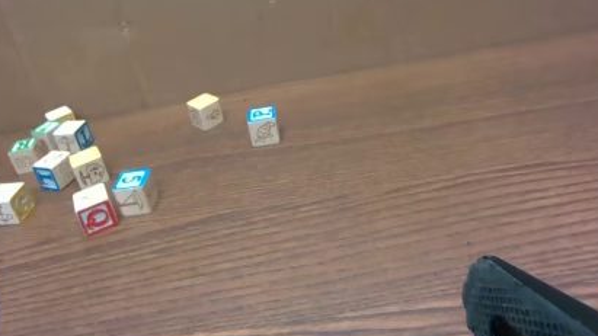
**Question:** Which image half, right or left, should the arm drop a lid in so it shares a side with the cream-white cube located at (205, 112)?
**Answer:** left

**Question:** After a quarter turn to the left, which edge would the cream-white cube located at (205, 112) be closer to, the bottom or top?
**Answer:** bottom

